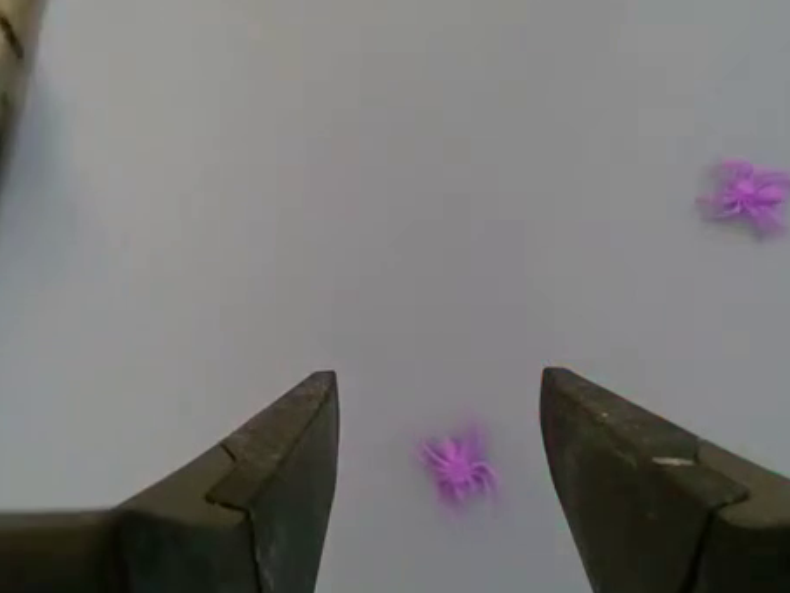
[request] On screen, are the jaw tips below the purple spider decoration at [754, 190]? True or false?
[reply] true
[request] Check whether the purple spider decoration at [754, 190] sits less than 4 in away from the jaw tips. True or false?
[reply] false
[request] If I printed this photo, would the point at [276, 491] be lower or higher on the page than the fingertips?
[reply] lower
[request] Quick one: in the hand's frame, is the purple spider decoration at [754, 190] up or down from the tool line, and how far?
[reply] 1.0 in up
